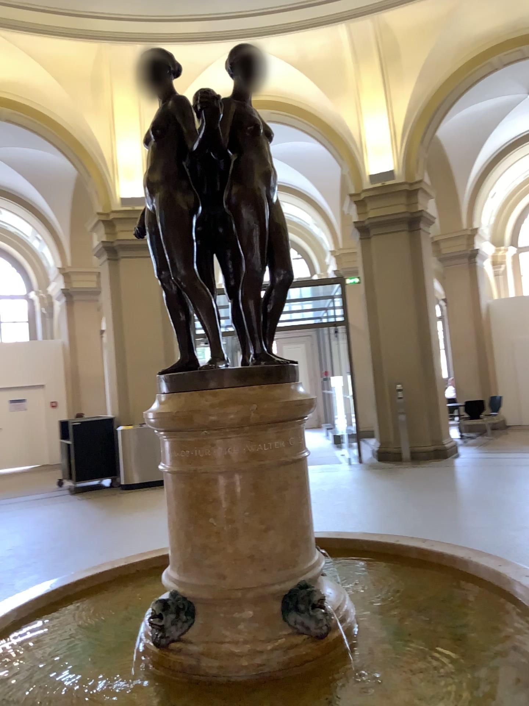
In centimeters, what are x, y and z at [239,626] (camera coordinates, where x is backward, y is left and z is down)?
(-154, 7, 72)

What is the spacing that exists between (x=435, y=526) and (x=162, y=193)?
1.82 m

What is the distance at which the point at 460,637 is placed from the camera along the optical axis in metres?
1.75

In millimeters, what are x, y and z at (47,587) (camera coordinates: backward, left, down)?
(-2207, 824, 889)

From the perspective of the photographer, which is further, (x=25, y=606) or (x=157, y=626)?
(x=25, y=606)

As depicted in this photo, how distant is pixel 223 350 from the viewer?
6.22ft

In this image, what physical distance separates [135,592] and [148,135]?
1.74 metres

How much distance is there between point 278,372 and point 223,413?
0.21 m

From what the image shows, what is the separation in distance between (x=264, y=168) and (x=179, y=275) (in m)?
0.41

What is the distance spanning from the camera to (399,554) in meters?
2.39

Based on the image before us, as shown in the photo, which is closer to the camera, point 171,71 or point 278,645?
point 278,645

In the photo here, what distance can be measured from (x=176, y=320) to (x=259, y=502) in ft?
1.91

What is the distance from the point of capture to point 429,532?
8.03 ft

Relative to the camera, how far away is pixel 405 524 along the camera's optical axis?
8.75 ft

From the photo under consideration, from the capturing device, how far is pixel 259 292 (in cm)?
175

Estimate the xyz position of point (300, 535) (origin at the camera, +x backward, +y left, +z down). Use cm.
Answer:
(-168, -10, 53)

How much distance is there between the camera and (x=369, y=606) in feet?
6.63

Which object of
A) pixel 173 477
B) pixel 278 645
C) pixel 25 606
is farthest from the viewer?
pixel 25 606

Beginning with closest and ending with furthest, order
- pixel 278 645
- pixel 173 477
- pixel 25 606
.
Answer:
pixel 278 645 < pixel 173 477 < pixel 25 606

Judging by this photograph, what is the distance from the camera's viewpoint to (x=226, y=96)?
71.3 inches

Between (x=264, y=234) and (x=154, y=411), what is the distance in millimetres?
611

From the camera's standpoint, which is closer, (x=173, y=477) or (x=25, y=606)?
(x=173, y=477)

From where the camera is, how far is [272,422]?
1639 millimetres
